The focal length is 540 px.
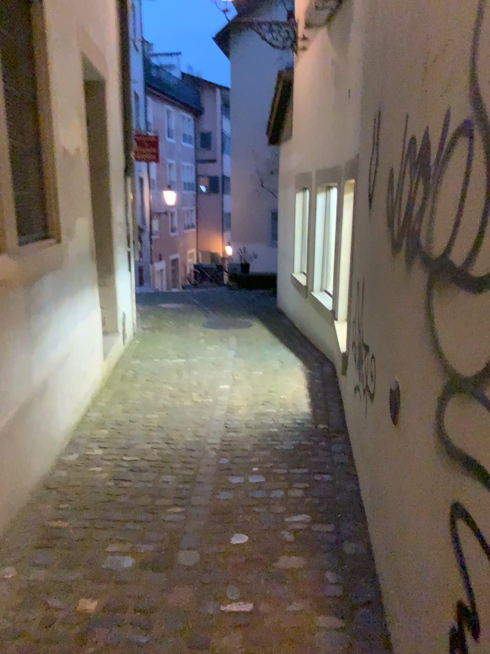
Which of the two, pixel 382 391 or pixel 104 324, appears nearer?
pixel 382 391

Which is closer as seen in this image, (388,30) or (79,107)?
(388,30)

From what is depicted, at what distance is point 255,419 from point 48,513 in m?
1.53

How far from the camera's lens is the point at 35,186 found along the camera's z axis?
8.82 feet

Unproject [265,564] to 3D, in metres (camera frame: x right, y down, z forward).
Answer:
(0.08, 0.89, 1.97)

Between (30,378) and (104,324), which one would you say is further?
(104,324)

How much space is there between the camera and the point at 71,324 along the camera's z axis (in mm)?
3361

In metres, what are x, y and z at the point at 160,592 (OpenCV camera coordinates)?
(-0.28, 0.92, 1.83)

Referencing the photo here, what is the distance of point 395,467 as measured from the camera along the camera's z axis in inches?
63.5

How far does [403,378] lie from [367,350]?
888 mm

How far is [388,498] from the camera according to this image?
1.74 metres

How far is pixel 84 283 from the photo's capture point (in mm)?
3816

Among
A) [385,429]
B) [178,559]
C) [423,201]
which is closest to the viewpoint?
[423,201]

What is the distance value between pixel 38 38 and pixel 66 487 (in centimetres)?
223

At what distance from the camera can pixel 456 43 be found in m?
1.08

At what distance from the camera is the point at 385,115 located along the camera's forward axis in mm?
2096

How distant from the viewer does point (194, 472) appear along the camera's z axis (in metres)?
2.76

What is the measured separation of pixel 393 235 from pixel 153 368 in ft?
10.8

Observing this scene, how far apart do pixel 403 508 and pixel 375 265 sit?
1.09 m

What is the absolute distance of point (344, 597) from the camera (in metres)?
1.79

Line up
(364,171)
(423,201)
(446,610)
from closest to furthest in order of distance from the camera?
(446,610) < (423,201) < (364,171)

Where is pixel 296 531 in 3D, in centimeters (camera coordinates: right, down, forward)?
(21, 86, 219)

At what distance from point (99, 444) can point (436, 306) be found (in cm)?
240
